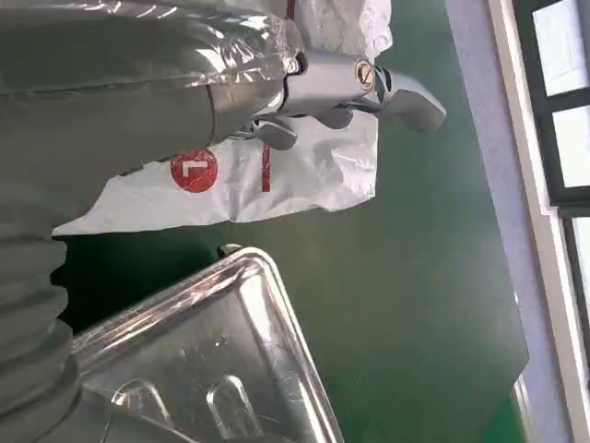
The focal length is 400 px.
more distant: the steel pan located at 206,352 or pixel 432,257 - Pixel 432,257.
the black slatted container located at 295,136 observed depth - Not in view.
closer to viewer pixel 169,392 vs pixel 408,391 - Pixel 169,392.
